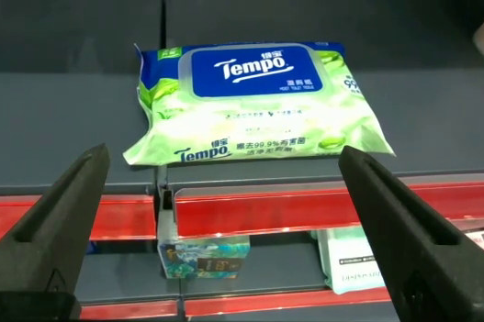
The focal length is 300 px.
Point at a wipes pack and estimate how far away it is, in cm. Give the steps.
Position in the image: (242, 101)
Edges: (143, 107), (362, 95)
Apparent span = √((362 − 143)² + (107 − 95)²) = 219 px
Real span ≈ 16.6 cm
Distance = focal length × real span ÷ apparent span = 300 × 16.6 ÷ 219 = 22.7 cm
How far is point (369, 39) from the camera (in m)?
0.345
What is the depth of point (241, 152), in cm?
23.1
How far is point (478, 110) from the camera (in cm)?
28.6
